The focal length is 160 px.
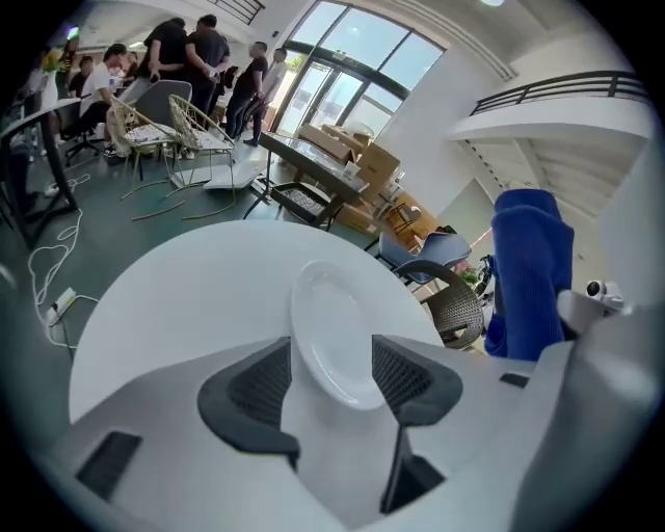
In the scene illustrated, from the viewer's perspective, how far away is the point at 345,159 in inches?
81.29

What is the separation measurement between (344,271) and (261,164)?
1.711 meters

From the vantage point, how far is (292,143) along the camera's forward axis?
82.3cm

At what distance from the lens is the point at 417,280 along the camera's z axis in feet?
3.259

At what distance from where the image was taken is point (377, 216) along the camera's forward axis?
9.734 feet

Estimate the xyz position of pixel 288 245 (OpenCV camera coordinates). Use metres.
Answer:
(-0.060, -0.025, 0.217)

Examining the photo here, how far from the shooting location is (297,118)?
3.140 metres

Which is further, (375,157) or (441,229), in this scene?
(441,229)

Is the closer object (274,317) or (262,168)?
(274,317)

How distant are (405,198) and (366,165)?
1.626 meters

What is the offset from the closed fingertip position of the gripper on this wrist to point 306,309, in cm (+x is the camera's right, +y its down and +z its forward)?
(-3.4, -0.4, 5.2)

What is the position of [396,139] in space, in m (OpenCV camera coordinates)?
(1.448, -2.730, 2.789)

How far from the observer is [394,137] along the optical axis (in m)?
2.776

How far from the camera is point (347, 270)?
0.244m

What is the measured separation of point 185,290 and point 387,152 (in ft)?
8.898

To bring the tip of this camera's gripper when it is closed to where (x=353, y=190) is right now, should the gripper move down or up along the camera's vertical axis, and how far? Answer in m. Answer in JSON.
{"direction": "up", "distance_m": 0.390}

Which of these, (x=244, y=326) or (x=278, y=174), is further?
(x=278, y=174)

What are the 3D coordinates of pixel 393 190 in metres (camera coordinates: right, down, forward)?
(1.310, -1.523, 2.995)

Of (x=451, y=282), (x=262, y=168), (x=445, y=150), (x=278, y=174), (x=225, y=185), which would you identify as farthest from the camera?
(x=445, y=150)

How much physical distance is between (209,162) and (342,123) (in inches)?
127.90

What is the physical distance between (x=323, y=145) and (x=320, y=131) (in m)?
0.238

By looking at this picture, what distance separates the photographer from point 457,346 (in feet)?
1.515

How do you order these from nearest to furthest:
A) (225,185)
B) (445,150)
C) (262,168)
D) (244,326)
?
(244,326) < (225,185) < (262,168) < (445,150)

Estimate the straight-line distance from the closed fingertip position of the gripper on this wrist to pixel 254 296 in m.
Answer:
0.097

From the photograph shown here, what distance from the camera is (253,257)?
177 mm

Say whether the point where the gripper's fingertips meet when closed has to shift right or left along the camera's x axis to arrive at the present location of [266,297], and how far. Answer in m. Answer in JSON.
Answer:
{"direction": "left", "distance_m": 0.075}

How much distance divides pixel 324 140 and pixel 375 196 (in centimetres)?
119.9
